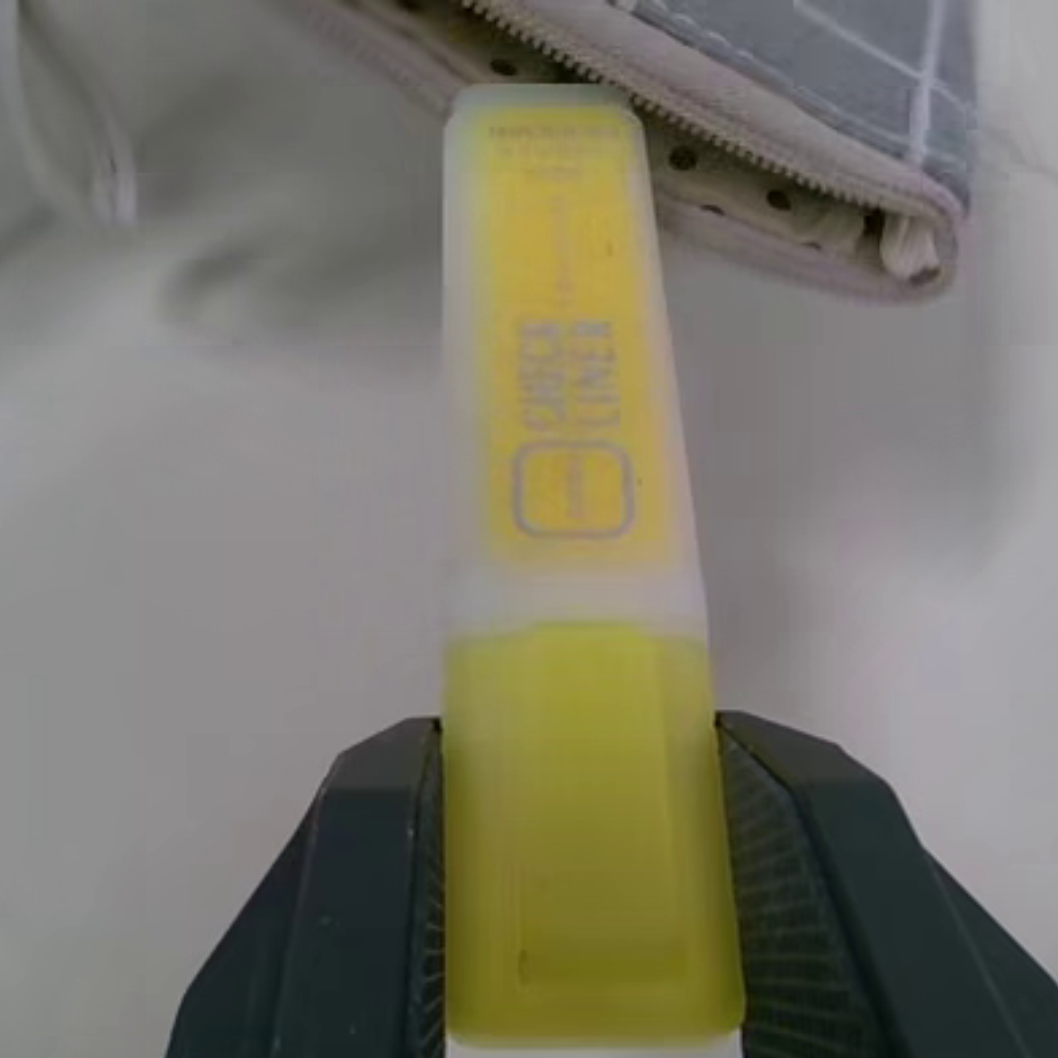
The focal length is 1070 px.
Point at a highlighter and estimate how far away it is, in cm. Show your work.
Location: (573, 541)
Opposite edges: (456, 571), (696, 560)
Size in pixels = √((696 − 456)² + (571 − 560)²) = 240 px
Real size ≈ 2.2 cm
Distance = focal length × real size ÷ size in pixels = 1070 × 2.2 ÷ 240 = 9.8 cm
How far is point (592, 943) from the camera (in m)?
0.08
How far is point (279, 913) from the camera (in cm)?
6.8
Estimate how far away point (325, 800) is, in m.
0.08
